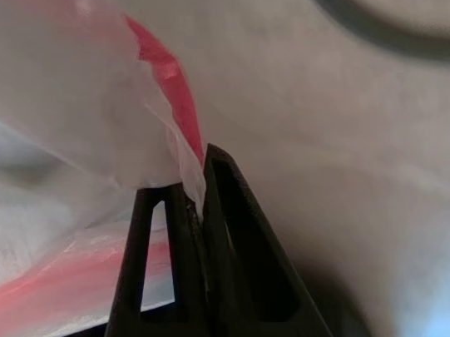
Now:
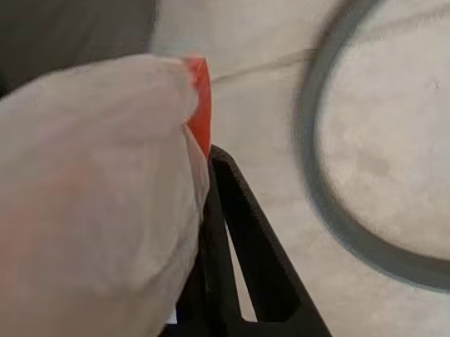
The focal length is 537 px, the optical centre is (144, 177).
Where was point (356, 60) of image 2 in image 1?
out of view
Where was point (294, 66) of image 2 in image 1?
out of view
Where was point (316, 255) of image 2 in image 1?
[301, 31]
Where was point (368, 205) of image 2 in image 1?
out of view
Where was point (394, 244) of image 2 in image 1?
[384, 14]
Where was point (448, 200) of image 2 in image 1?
out of view
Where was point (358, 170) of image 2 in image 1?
out of view
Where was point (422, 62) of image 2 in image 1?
out of view
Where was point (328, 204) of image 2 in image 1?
out of view
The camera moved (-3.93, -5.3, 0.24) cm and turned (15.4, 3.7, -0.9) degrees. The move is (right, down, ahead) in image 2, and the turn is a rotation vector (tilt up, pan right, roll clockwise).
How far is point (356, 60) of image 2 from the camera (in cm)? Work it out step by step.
In image 1: out of view, so can't triangulate
Depth by eye ~ 30.7 cm
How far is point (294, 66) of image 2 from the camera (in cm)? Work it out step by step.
In image 1: out of view, so can't triangulate
Depth by eye ~ 31.5 cm
